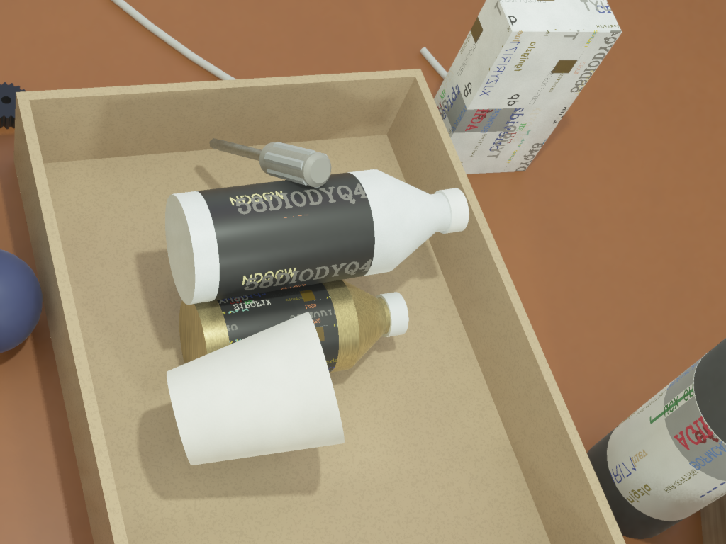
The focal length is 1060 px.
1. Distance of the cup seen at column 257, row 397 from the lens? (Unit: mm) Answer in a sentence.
Judging by eye, the cup seen at column 257, row 397 is 602mm from the camera.
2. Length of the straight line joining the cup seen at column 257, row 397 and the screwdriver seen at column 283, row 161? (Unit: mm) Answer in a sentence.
The distance of the cup seen at column 257, row 397 from the screwdriver seen at column 283, row 161 is about 157mm.
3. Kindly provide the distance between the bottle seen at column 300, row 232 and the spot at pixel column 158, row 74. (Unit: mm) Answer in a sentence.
The distance separating the bottle seen at column 300, row 232 and the spot at pixel column 158, row 74 is roughly 258mm.
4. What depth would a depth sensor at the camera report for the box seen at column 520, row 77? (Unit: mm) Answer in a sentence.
Judging by eye, the box seen at column 520, row 77 is 776mm from the camera.
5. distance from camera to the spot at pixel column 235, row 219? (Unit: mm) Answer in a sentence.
Looking through the camera, the spot at pixel column 235, row 219 is about 639mm away.
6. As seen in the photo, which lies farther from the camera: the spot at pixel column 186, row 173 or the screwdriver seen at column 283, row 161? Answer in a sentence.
Of the spot at pixel column 186, row 173 and the screwdriver seen at column 283, row 161, the more remote from the camera is the spot at pixel column 186, row 173.
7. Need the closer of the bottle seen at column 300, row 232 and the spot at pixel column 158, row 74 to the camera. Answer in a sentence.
From the camera's viewpoint, the closer of the bottle seen at column 300, row 232 and the spot at pixel column 158, row 74 is the bottle seen at column 300, row 232.
